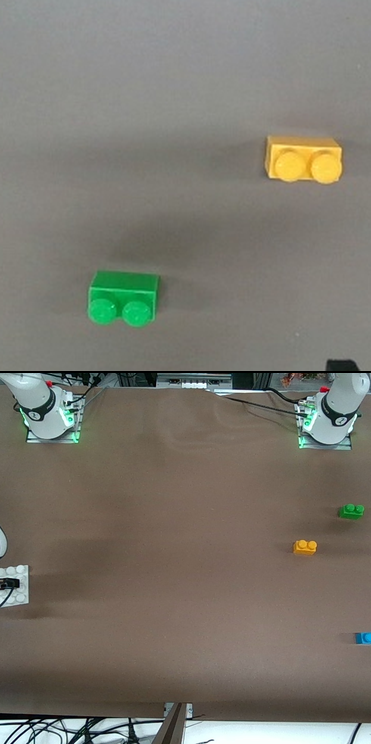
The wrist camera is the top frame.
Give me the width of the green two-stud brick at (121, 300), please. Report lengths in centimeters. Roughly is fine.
Around 5 cm.
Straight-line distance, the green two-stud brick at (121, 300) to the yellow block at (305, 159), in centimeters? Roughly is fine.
Around 21 cm.
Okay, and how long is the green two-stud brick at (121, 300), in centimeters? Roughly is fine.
Around 7 cm.
